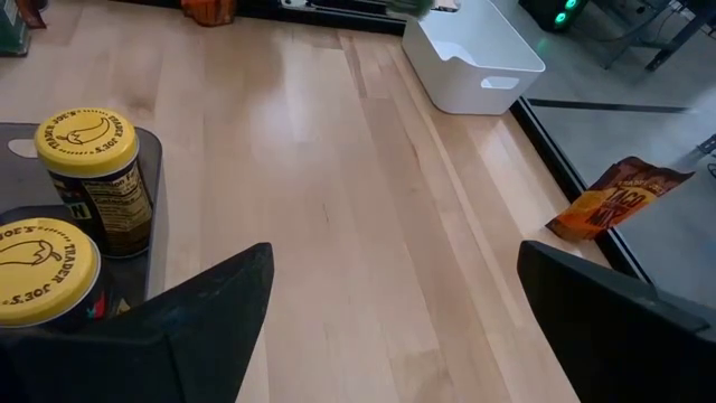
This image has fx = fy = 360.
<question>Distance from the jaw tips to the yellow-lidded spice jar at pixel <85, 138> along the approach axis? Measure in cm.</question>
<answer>Roughly 10.6 cm.</answer>
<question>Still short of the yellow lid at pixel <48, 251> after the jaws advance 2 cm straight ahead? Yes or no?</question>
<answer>yes</answer>
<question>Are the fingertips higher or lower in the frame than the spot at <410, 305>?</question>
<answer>The fingertips are higher in the frame.</answer>
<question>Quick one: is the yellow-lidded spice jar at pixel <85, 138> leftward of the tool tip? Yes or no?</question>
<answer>yes</answer>
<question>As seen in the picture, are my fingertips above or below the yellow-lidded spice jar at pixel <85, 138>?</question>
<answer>In the picture, the fingertips are below the yellow-lidded spice jar at pixel <85, 138>.</answer>
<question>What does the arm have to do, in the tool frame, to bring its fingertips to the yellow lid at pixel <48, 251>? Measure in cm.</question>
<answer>Move the gripper 15.2 cm to the left, 2.4 cm down and 4.9 cm forward.</answer>
